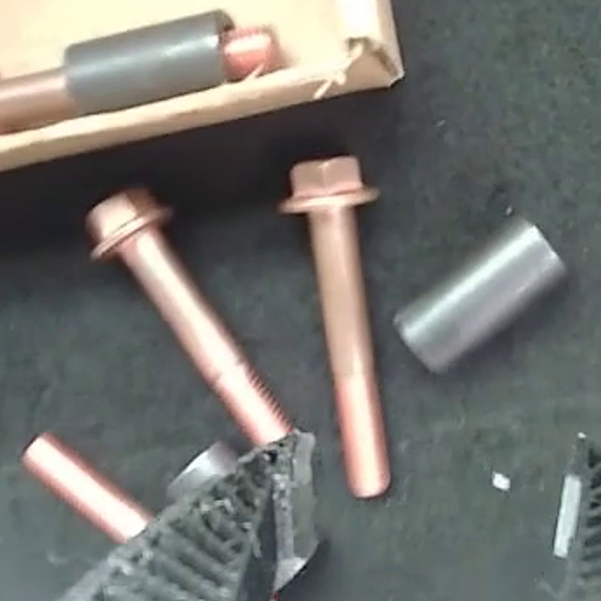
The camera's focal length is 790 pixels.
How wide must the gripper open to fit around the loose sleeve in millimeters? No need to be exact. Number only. 16
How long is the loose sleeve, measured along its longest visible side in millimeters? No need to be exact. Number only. 36
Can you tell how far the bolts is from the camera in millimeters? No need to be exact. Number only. 174
